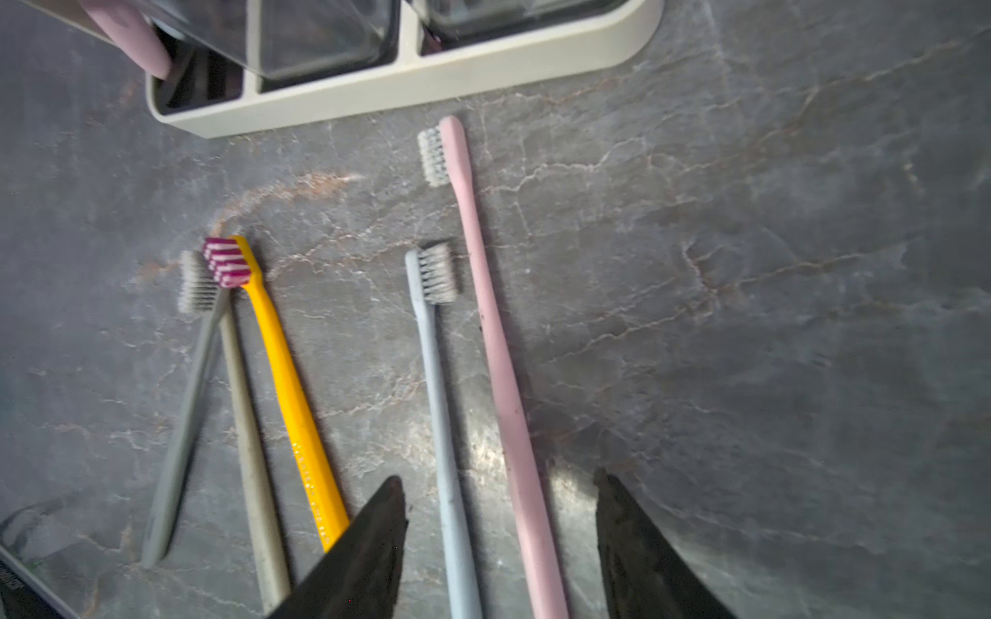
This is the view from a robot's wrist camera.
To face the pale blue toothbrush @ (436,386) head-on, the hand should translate 0.024 metres left and 0.002 metres up.
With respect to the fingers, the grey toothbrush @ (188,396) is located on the left.
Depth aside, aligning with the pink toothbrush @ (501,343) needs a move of 0.000 metres right and 0.022 metres up.
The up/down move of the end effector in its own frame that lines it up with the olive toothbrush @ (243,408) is 0.033 metres down.
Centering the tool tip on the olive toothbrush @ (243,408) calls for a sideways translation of 0.127 metres left.
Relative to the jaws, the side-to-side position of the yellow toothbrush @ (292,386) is 0.095 metres left.
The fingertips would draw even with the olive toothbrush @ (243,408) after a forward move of 0.068 metres.
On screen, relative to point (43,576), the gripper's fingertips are higher.
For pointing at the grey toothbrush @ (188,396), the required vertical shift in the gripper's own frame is down.
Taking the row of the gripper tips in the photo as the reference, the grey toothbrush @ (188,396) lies above it.
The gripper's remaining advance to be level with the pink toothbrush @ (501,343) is 0.039 metres.
